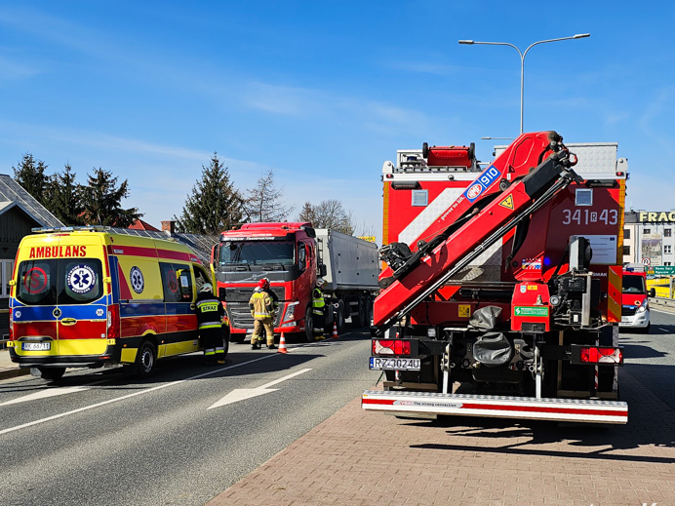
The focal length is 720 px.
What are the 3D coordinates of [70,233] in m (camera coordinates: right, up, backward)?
(-4.33, 0.32, -11.67)

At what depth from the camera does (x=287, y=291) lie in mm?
18786

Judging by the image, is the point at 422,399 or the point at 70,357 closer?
the point at 422,399

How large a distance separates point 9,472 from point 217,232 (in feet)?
174

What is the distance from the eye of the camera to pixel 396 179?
8.63m

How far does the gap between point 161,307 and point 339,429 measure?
18.7 ft

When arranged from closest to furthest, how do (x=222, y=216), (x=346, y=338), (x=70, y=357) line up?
(x=70, y=357), (x=346, y=338), (x=222, y=216)

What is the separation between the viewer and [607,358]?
23.8 feet

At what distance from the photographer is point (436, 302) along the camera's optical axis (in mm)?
7999

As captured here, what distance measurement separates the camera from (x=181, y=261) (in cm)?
1392

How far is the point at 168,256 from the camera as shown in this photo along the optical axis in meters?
13.4

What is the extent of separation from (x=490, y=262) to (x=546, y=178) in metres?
1.21

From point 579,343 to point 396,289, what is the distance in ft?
6.46

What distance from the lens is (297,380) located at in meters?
12.0

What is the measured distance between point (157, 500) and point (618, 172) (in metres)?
5.83

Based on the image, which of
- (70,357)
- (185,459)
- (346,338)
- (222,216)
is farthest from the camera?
(222,216)

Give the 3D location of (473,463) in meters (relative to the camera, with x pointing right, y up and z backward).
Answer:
(1.26, -1.96, -6.72)

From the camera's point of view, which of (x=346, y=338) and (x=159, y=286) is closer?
(x=159, y=286)

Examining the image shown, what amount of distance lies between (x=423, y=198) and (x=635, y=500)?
13.5 ft

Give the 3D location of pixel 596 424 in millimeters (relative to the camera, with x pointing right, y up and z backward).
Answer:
(3017, -2000, -8447)

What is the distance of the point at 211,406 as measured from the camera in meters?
9.61

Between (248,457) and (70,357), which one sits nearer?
(248,457)

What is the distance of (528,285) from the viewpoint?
729 cm
